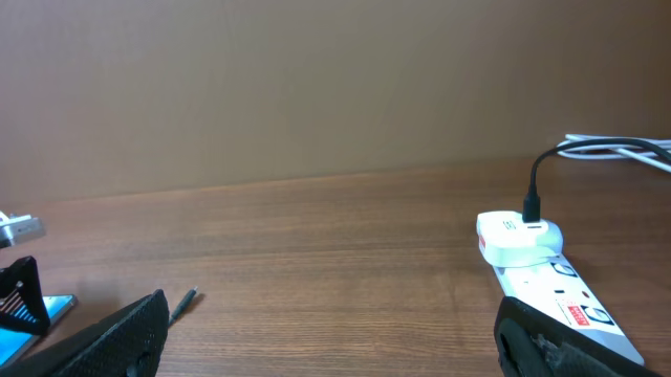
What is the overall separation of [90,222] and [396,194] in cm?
53.7

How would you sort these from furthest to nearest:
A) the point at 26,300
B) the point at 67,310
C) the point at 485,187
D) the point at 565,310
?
the point at 485,187 → the point at 67,310 → the point at 26,300 → the point at 565,310

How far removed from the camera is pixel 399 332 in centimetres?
30.3

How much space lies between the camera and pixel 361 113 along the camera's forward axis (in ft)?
1.91

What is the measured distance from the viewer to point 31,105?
63.0 centimetres

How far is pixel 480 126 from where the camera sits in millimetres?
572

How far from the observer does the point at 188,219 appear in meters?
0.56

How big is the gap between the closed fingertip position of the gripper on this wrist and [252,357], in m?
0.25

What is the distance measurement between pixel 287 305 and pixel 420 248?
0.17m

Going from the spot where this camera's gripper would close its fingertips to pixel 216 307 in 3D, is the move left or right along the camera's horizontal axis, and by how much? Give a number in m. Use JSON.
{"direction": "left", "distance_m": 0.124}

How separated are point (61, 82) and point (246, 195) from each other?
1.284 ft

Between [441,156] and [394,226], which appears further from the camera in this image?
[441,156]

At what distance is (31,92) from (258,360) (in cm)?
66.9

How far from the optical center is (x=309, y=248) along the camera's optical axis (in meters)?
0.44

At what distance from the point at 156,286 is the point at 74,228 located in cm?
29.8

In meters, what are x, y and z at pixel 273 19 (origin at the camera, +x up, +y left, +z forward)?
(0.263, 0.092, 0.529)

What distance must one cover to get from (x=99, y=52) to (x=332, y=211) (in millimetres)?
484

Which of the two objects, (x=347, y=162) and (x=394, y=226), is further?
(x=347, y=162)

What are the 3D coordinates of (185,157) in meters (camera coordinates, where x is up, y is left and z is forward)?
(0.057, 0.282, 0.650)

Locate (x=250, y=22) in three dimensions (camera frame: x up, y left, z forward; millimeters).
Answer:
(260, 130, 534)

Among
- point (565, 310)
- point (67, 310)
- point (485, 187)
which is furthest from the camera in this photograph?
point (485, 187)

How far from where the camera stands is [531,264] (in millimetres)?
313

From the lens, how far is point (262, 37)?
0.54 metres

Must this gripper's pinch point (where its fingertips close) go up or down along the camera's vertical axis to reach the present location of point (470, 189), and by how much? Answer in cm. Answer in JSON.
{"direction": "up", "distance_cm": 3.2}

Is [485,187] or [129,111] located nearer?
[485,187]

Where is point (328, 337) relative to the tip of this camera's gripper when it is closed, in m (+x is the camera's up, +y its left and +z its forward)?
(-0.102, 0.003, 0.213)

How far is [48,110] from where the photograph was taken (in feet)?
2.07
